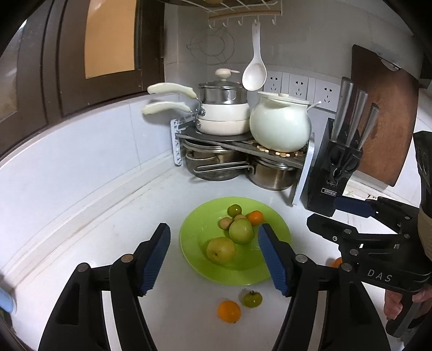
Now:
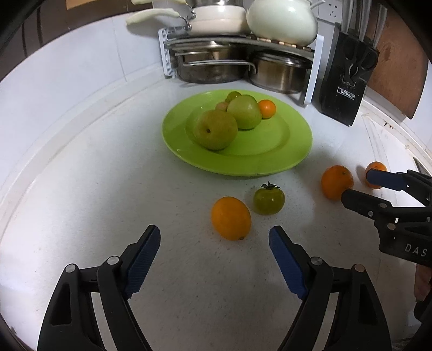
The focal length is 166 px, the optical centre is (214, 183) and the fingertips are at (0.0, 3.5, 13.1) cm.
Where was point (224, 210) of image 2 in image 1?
[223, 307]
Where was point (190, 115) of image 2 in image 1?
[200, 226]
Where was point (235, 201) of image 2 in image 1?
[231, 302]
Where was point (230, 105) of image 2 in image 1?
[231, 228]
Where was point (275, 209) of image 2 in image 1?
[256, 305]
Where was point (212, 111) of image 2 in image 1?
[219, 239]
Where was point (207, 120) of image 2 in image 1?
[215, 247]
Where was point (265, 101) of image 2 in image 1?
[255, 212]
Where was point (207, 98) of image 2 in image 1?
[213, 207]
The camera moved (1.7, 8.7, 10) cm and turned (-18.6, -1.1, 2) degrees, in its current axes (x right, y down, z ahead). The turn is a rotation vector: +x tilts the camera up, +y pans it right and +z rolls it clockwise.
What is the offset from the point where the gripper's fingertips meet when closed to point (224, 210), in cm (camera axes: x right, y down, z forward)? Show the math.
In image 1: (223, 307)
Lens distortion: too large to triangulate
Depth by eye ≈ 12.9 cm
Right of the camera = (x - centre x) · depth / focal length = (224 - 214) · 12.9 / 166 = 0.8 cm
Down from the camera = (y - centre y) · depth / focal length = (210 - 183) · 12.9 / 166 = 2.1 cm
Offset = (right, down, depth) - fingertips = (0.8, 2.1, 12.9) - (0.0, 3.5, 13.1) = (0.8, -1.4, -0.2) cm
Would the fingertips close on that exact spot? maybe
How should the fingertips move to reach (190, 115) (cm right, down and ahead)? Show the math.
In image 1: (200, 226)
Lens distortion: too large to triangulate
Depth by eye ≈ 24.7 cm
Right of the camera ≈ -3.8 cm
Down from the camera ≈ -10.7 cm
Offset = (right, down, depth) - fingertips = (-3.8, -10.7, 24.7) - (0.0, 3.5, 13.1) = (-3.8, -14.2, 11.6) cm
Would the fingertips close on that exact spot? no
